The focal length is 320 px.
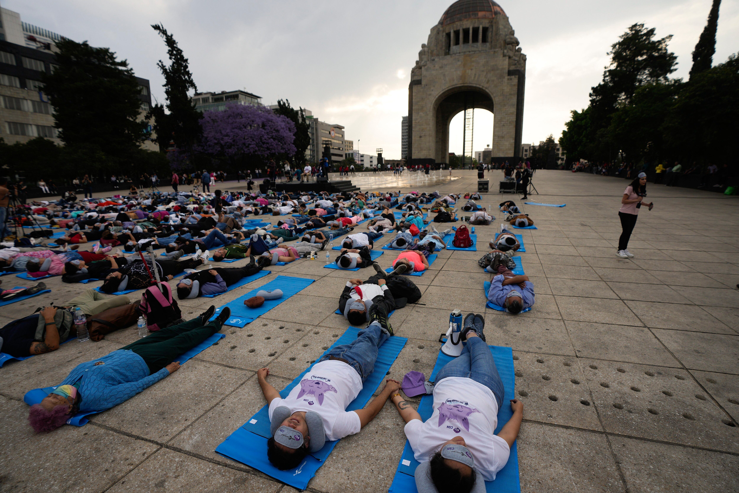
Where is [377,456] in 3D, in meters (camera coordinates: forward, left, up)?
(2.74, -0.07, -1.78)

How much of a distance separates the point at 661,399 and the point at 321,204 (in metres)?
14.2

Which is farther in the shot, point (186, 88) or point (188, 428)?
point (186, 88)

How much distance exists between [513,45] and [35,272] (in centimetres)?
6330

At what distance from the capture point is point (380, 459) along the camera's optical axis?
2.71 meters

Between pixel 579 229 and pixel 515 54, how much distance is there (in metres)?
52.6

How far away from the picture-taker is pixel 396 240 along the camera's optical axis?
9.27 m

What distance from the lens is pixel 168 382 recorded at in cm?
379

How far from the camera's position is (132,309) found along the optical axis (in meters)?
5.14

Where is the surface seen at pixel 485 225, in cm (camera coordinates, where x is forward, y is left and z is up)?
(1224, -442, 81)

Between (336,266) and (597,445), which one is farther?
(336,266)

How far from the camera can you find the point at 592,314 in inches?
197

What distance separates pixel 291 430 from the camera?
264 cm

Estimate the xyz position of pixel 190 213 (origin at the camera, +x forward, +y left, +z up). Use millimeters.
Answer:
(15852, 8782, 1645)

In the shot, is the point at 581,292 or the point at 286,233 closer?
the point at 581,292

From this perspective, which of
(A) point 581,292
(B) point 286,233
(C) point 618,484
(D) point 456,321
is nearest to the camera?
(C) point 618,484

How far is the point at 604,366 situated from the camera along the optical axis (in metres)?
3.76

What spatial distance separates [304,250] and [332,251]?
36.2 inches

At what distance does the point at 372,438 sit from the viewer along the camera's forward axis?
293 centimetres

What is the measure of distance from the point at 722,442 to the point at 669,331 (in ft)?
7.01

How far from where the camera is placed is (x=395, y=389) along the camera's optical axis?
133 inches

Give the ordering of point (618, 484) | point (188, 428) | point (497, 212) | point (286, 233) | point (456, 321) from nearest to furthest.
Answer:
1. point (618, 484)
2. point (188, 428)
3. point (456, 321)
4. point (286, 233)
5. point (497, 212)

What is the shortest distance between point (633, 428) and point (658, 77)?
56.0m
